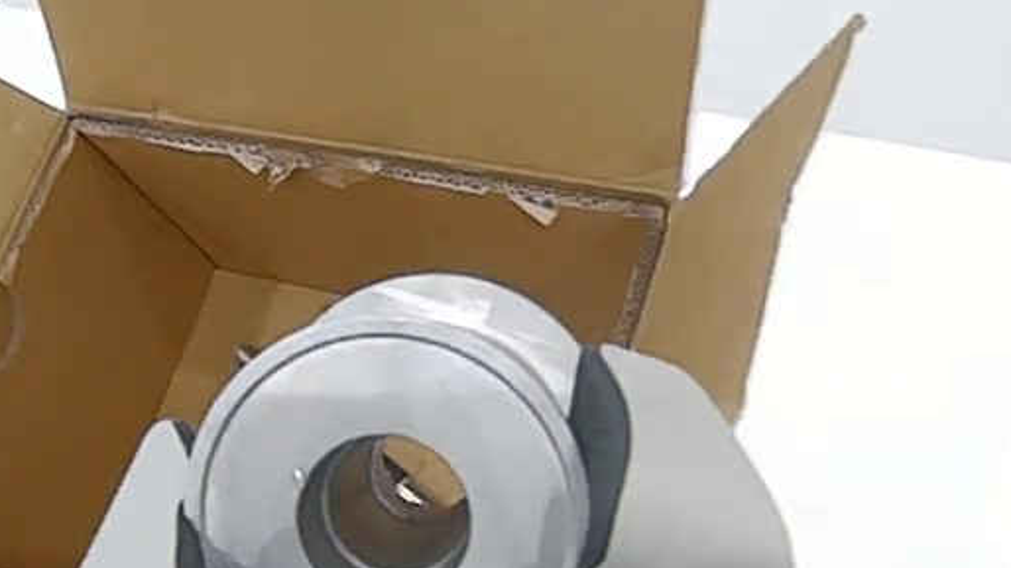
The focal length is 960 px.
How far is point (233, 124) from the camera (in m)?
0.427
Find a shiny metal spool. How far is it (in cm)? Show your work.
Pixel: (384, 543)
Opposite edges: (187, 499), (587, 499)
Size in pixels = 587 - 187 = 400 px
True size ~ 4.5 cm
Distance = focal length * true size / size in pixels = 960 * 4.5 / 400 = 10.8 cm
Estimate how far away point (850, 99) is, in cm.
118.7
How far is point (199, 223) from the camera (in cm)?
53.6
